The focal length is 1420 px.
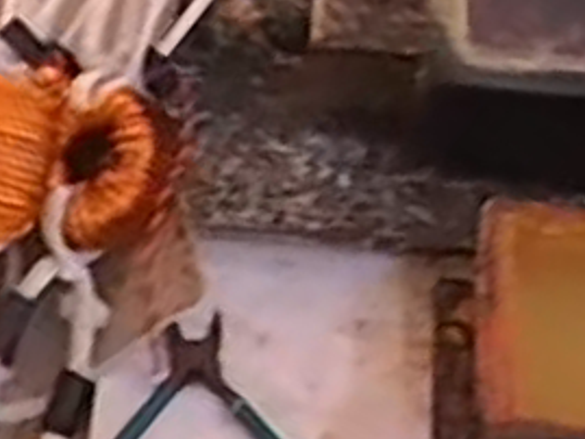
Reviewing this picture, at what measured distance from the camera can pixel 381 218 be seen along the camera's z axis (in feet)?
2.442

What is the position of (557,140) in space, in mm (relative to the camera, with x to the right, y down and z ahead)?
(134, -40, 720)

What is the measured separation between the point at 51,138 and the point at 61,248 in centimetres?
6.0

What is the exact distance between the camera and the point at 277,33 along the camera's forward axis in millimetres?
780

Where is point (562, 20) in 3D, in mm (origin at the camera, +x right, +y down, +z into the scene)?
(139, -102, 736)

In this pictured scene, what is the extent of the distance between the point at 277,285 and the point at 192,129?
0.112m

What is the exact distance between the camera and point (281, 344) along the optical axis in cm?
70.4

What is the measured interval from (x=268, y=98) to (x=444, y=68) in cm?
13.0

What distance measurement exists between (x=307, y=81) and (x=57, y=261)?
174 millimetres

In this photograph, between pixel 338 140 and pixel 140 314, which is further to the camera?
pixel 338 140

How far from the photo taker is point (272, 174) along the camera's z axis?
29.95 inches

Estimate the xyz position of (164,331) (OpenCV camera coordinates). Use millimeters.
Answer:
(-61, 53, 671)

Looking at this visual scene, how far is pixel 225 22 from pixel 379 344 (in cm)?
20.8

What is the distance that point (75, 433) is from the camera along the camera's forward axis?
0.680 m

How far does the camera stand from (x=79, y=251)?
0.692m

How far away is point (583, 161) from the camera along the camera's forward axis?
733 millimetres

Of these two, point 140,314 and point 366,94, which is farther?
point 366,94

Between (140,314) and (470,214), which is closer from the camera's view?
(140,314)

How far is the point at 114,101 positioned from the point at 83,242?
0.227 feet

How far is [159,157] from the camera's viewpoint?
67.8cm

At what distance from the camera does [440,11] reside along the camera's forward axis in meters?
0.731
